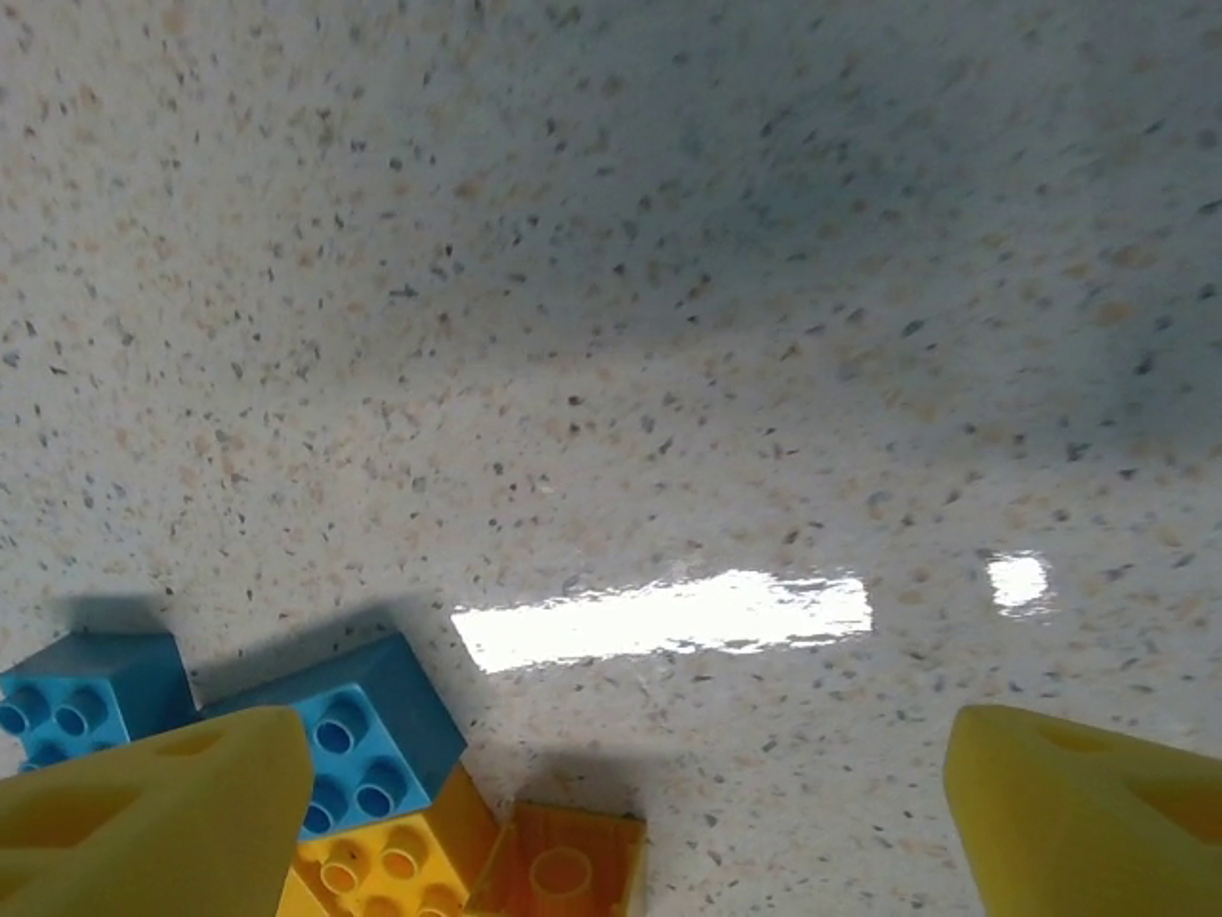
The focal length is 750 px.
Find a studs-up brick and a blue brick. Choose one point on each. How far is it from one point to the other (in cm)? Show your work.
Studs-up brick: at (562, 860), depth ≈ 15.9 cm
Blue brick: at (388, 744), depth ≈ 15.1 cm
Difference in the image plane ≈ 4.5 cm
Depth difference = 15.9 - 15.1 = 0.8 cm
Straight-line distance = sqrt(difference in the image plane^2 + depth difference^2) = sqrt(4.5^2 + 0.8^2) = 4.6 cm
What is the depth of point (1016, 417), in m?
0.125
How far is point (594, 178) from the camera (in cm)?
12.8
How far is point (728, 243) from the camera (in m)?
0.127
